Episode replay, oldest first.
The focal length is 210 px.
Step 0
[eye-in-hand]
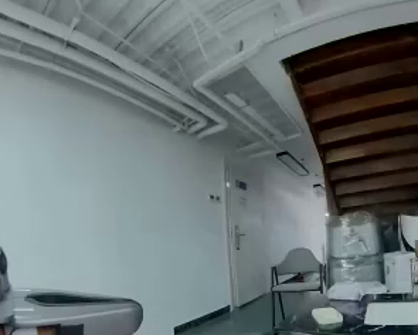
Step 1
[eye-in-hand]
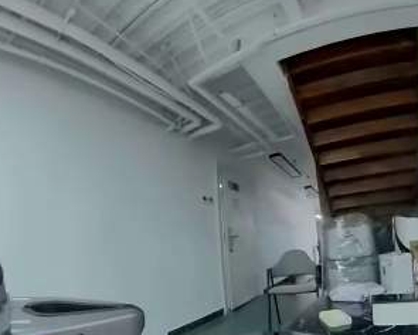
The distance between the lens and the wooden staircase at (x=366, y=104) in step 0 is 5.9 feet.
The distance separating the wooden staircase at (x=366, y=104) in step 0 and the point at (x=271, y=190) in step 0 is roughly 8.3 feet.
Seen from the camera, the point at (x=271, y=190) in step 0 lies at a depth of 13.2 feet.
